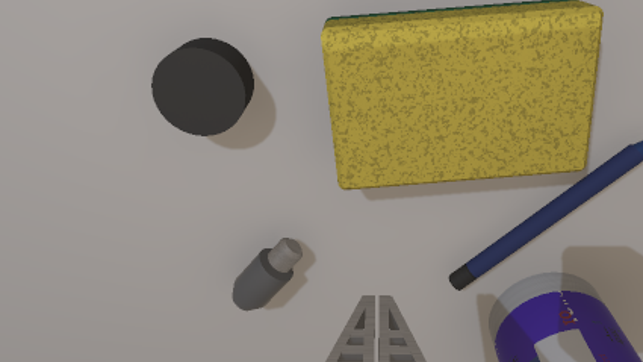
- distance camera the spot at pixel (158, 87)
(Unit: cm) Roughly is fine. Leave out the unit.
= 20
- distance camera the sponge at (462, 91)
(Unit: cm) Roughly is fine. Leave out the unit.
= 19
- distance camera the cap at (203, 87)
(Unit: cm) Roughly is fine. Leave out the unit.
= 20
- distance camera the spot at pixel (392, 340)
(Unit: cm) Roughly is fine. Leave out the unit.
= 11
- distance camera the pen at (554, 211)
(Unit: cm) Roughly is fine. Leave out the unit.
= 23
